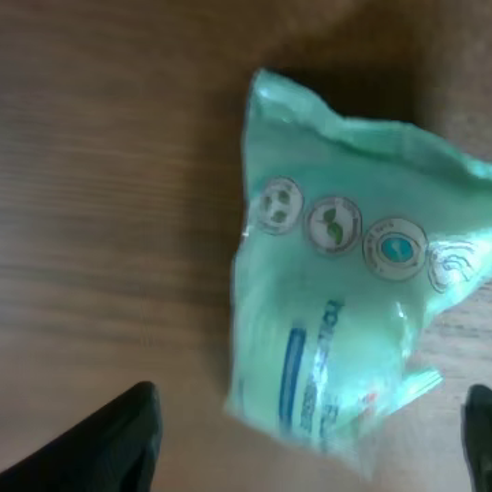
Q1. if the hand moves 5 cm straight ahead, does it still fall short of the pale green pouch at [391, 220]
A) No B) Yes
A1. A

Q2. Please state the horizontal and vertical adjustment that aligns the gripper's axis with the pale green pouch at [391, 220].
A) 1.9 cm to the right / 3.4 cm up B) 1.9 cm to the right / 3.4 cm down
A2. A

